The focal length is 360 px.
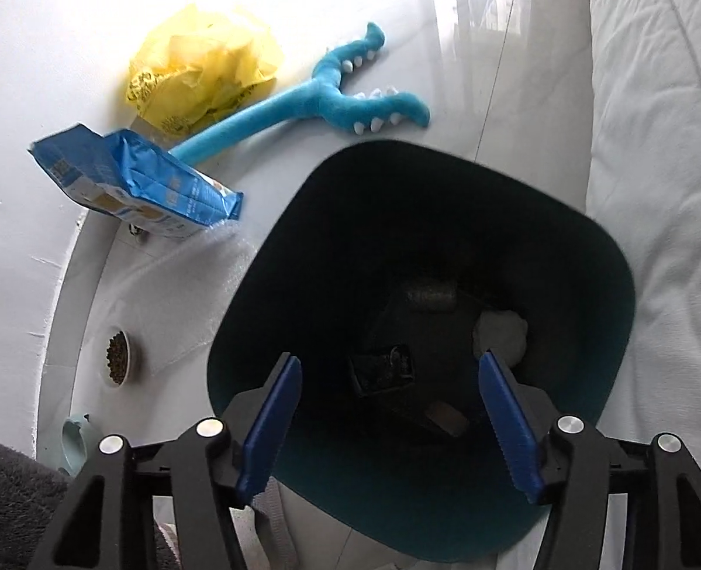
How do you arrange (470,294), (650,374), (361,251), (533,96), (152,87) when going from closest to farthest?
(650,374), (361,251), (470,294), (533,96), (152,87)

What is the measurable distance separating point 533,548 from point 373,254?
0.953 feet

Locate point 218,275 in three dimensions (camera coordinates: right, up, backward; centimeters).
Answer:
(-22.1, 1.4, -57.3)

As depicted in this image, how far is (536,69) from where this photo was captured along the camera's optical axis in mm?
499

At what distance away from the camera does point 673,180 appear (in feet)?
0.368

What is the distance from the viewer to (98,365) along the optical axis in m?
0.625

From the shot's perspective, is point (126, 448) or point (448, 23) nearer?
point (126, 448)

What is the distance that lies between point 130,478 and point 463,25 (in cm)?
80.9

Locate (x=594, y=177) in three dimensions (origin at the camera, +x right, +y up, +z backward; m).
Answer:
(0.206, 0.090, -0.244)

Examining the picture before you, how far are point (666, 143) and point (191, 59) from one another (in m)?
0.737

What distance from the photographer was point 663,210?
120 mm

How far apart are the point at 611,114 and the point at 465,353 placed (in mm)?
316

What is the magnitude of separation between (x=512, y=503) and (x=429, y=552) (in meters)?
0.061

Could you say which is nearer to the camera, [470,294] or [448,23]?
[470,294]

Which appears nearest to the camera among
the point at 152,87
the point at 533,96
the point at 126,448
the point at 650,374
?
the point at 126,448

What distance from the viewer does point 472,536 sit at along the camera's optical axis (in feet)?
0.535

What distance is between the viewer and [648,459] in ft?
0.188

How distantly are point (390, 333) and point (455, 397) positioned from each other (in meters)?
0.117

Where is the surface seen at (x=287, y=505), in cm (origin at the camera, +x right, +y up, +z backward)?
(-10.1, -32.8, -46.0)

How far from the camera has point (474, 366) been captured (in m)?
0.418

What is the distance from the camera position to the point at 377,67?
59.0cm

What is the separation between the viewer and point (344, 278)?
1.104 feet

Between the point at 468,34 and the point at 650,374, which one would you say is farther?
the point at 468,34
